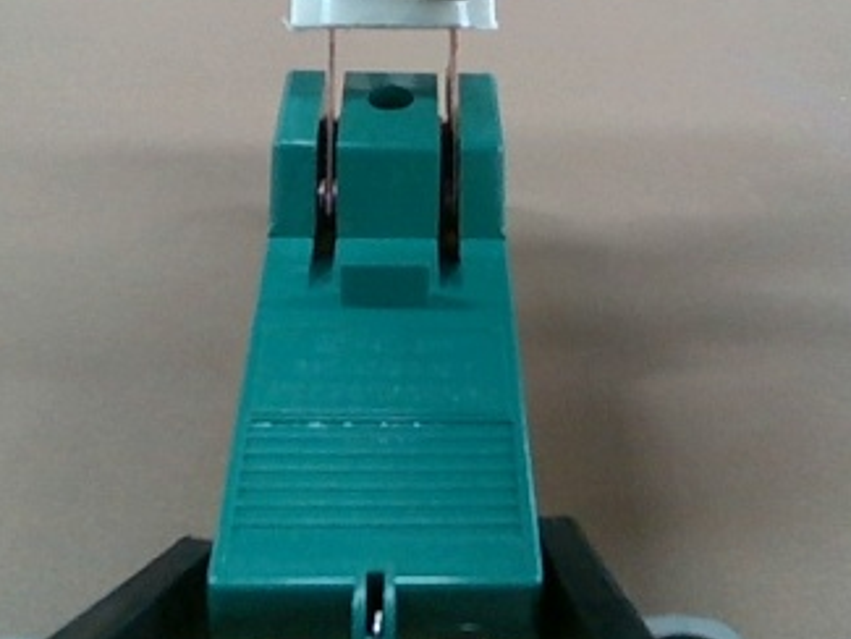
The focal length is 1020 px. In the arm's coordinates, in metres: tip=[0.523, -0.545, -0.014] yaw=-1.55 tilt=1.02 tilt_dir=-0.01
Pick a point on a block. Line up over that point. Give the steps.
Block: at (375, 407)
Spot straight below the gripper: (379, 565)
Gap right in the image ≈ -0.001 m
Gap up in the image ≈ 0.004 m
Image right, in the arm's axes = (cos(yaw), sin(yaw)) = (cos(-1.55), sin(-1.55)) = (0.021, -1.000)
Image up, in the arm's axes = (-sin(yaw), cos(yaw)) = (1.000, 0.021)
Move = gap right × image right + gap up × image up = -0.001 × (0.021, -1.000) + 0.004 × (1.000, 0.021) = (0.004, 0.001) m
Goal = tip + move = (0.523, -0.545) + (0.004, 0.001) = (0.527, -0.544) m
Distance to move = √(0.004² + 0.001²) = 0.004 m
Lined up already (within 0.02 m)? 0.004 < 0.02, so yes
